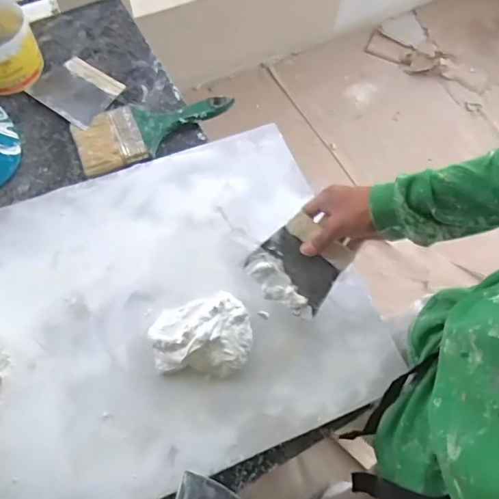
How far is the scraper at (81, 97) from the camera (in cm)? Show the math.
Opposite edges: (25, 90), (125, 86)
True span across the line of sight ≈ 15.4 cm
Span in the image = sqrt((125 - 25)^2 + (90 - 86)^2) = 100 px
Focal length ≈ 480 px
Distance from the camera = focal length * true span / span in the image = 480 * 15.4 / 100 = 73.9 cm
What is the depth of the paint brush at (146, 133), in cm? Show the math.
Opposite edges: (78, 151), (234, 100)
True span across the line of sight ≈ 24.2 cm
Span in the image = sqrt((234 - 78)^2 + (151 - 100)^2) = 164 px
Distance from the camera = focal length * true span / span in the image = 480 * 24.2 / 164 = 70.8 cm
